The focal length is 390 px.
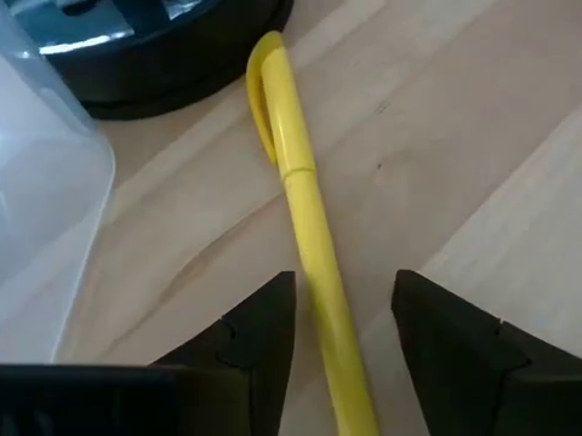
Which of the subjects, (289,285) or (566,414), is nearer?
(566,414)

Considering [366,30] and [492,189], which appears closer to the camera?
[492,189]

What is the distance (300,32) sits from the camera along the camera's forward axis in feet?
0.480

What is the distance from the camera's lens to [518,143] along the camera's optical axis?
113 millimetres

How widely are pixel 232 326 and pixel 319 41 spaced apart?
11.1 centimetres

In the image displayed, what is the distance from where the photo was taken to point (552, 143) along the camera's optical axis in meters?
0.111

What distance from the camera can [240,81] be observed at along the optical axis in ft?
0.472

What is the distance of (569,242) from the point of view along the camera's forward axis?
0.099 metres

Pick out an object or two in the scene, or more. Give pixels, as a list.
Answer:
- yellow marker [302,207]

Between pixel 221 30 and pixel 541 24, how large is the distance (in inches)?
4.24

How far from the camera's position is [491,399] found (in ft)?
0.184

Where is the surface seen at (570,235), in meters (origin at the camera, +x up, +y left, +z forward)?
(-0.005, -0.073, 0.100)

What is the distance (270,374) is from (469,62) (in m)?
0.115

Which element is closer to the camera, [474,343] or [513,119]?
[474,343]

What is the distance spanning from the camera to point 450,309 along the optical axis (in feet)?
0.257

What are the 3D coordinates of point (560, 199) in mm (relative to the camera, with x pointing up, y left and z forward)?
(5, -73, 104)

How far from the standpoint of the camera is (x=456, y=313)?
7.6 centimetres

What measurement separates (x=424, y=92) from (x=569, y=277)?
0.068m
